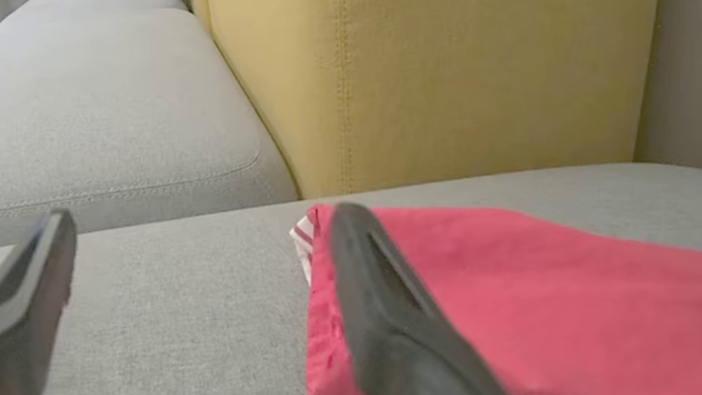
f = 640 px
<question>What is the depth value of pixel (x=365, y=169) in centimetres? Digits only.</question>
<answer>60.5</answer>
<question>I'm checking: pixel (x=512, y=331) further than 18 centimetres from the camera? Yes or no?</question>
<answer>Yes</answer>
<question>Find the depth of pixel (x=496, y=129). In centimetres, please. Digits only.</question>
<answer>60.8</answer>
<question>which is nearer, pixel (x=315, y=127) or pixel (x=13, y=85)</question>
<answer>pixel (x=315, y=127)</answer>
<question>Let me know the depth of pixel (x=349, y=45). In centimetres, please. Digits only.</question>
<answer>55.7</answer>
